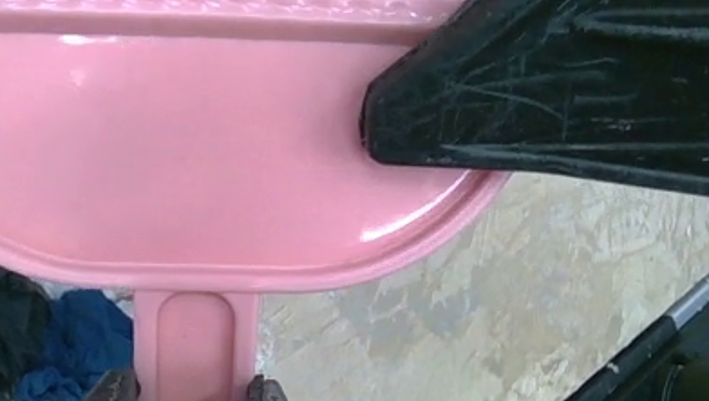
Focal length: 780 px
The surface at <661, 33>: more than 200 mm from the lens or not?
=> nope
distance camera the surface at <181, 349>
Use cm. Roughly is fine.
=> Roughly 14 cm.
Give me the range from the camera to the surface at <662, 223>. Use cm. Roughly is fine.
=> Maybe 50 cm.
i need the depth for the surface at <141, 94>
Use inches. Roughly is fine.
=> The depth is 5 in.
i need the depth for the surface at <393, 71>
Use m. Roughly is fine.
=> Close to 0.13 m.
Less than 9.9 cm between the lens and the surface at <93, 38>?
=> nope
